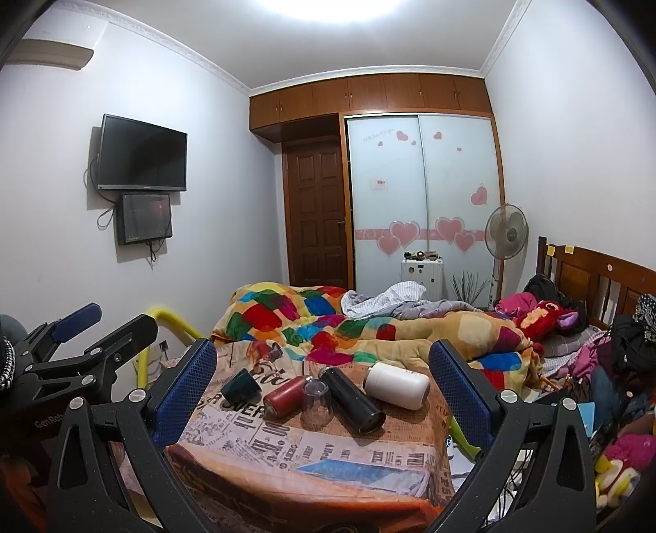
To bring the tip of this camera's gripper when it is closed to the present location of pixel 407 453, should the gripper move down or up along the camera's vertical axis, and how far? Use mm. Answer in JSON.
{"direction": "down", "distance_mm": 305}

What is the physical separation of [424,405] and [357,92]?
2621 millimetres

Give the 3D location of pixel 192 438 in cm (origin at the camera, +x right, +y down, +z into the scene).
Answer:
(-28.2, 37.0, 42.0)

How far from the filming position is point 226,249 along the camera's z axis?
7.271 ft

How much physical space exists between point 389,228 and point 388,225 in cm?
2.8

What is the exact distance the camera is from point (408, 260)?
202.8 cm

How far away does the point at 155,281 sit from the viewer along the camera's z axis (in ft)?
4.603

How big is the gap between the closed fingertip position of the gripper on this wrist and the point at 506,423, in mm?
97

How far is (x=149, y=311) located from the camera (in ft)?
4.387

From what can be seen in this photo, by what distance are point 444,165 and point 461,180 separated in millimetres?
214

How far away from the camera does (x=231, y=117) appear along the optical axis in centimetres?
210.1

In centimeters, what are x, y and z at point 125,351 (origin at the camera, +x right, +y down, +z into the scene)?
(-10.5, 4.4, 10.2)

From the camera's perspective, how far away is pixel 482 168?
1.906m

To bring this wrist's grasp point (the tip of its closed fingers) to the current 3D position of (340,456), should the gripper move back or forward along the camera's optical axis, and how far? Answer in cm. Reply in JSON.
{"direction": "forward", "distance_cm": 25.3}

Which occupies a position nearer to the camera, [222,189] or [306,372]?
[306,372]

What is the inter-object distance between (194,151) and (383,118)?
1.760 meters

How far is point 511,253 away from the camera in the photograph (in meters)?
1.545

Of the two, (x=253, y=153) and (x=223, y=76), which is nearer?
(x=223, y=76)

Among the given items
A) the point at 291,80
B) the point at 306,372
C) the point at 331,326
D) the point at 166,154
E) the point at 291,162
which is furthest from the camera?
the point at 291,162

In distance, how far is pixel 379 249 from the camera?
7.831 feet

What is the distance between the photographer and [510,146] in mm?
1562

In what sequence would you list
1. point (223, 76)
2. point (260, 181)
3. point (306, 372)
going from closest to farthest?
point (306, 372), point (223, 76), point (260, 181)

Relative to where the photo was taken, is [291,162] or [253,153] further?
[291,162]

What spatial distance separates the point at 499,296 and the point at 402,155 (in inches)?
64.33

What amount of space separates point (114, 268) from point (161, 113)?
111.2 centimetres

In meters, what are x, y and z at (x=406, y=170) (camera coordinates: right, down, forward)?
(0.808, -0.944, 2.155)

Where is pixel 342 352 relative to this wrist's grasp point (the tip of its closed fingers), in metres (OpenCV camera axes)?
(0.082, 0.271, 0.793)
